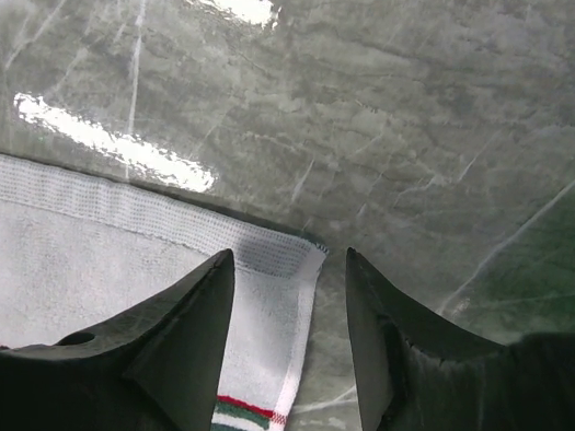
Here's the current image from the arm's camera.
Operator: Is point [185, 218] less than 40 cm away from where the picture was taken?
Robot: Yes
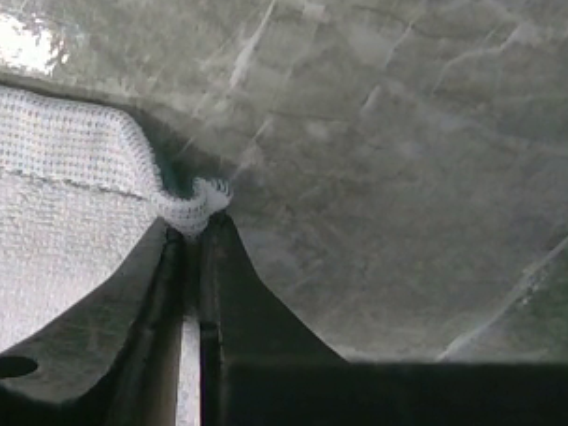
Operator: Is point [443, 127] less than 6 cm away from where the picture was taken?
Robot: No
